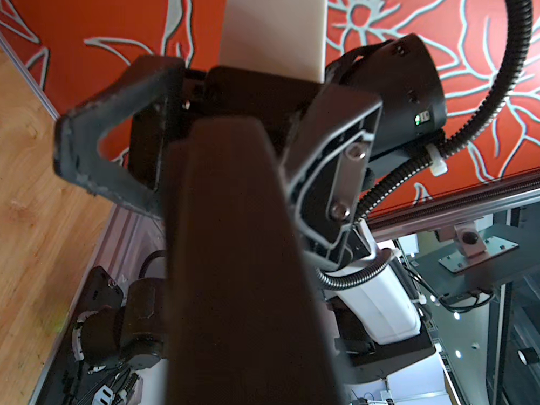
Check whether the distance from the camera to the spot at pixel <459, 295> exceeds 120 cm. nope
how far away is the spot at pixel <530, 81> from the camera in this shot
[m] 0.620 m
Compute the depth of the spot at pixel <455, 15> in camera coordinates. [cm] 55.1 cm
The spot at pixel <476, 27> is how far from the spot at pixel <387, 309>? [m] 0.423 m
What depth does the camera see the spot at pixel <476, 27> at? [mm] 562 mm
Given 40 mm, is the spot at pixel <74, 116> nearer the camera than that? nope
